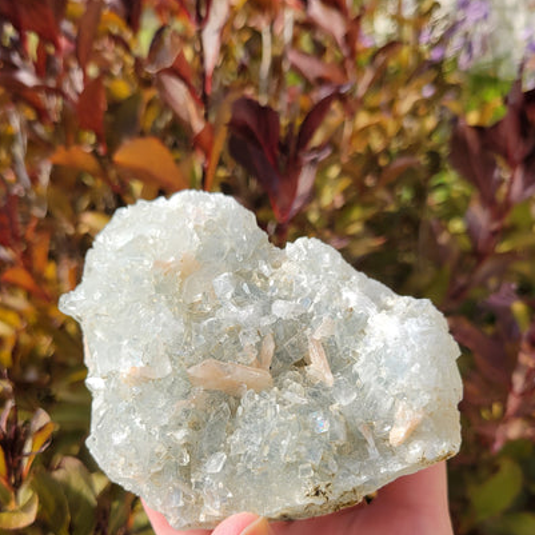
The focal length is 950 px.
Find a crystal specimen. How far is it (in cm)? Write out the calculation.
Pixel: (252, 367)
Opposite edges: (64, 299), (456, 443)
Span in pixels = sqrt((456 - 64)^2 + (443 - 299)^2) = 418 px
True span ≈ 10.3 cm
Depth = focal length * true span / span in pixels = 950 * 10.3 / 418 = 23.4 cm
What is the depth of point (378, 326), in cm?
23.7
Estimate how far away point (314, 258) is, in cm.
24.8
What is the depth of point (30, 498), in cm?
24.8
